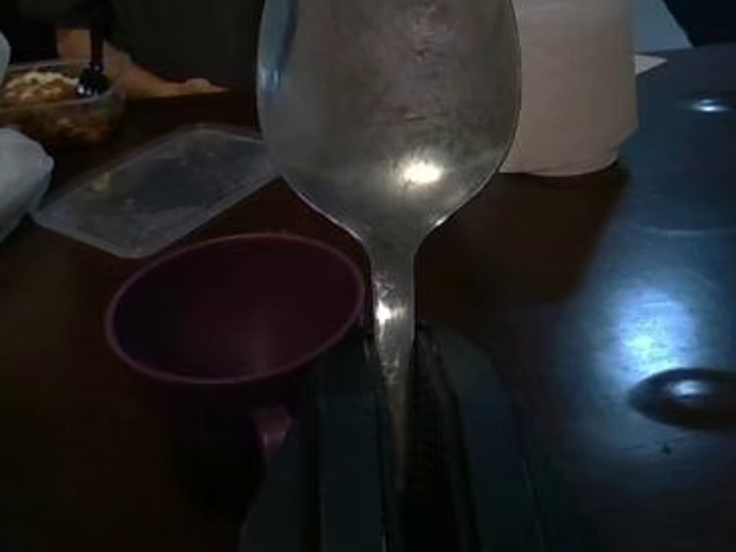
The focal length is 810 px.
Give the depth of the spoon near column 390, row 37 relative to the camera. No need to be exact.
0.12m.
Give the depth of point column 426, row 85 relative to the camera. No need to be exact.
0.12m.
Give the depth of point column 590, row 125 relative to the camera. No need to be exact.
0.48m.
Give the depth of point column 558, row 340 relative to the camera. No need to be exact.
0.36m.
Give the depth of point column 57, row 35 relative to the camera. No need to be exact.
0.99m.
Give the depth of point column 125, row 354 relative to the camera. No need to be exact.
0.26m.
